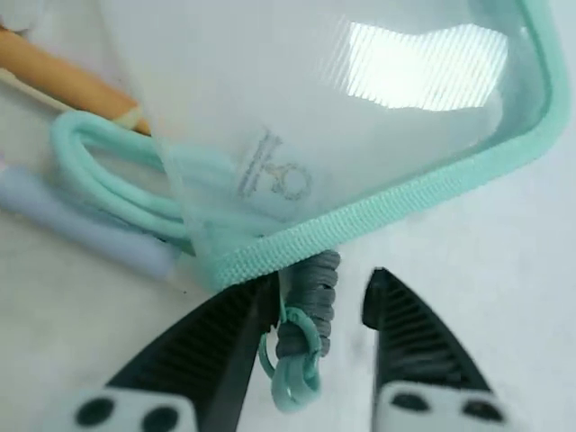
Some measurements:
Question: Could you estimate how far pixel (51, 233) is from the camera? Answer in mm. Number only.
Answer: 135

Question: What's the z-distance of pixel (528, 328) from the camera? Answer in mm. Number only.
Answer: 159

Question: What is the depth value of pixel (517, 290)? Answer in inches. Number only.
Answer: 6.2

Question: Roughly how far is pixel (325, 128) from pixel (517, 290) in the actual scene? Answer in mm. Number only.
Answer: 96

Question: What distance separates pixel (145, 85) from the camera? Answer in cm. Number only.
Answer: 13.4

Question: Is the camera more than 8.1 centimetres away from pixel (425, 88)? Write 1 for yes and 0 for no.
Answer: 1

